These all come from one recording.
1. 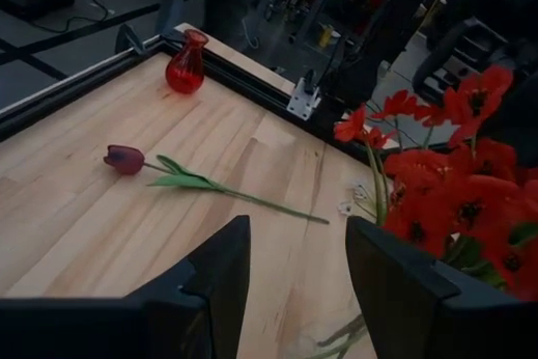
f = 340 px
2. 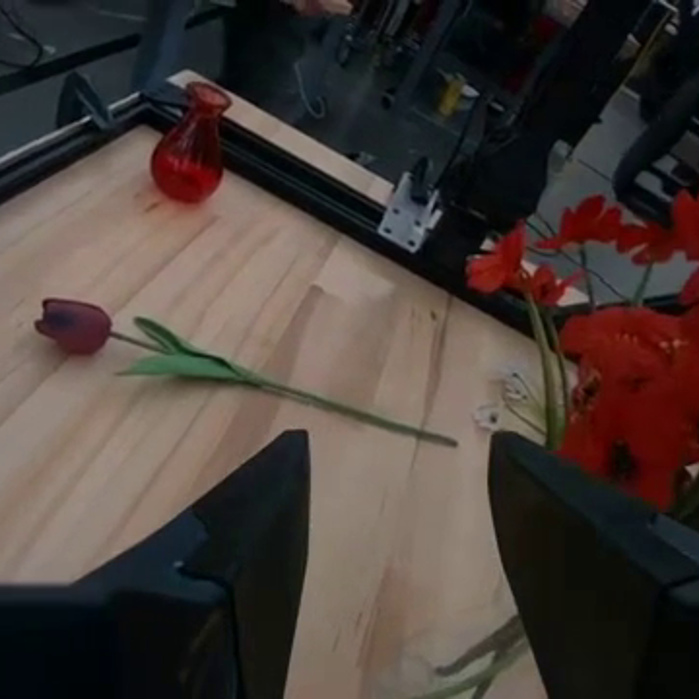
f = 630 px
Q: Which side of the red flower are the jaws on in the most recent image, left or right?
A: right
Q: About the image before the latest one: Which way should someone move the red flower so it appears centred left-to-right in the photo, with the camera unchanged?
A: right
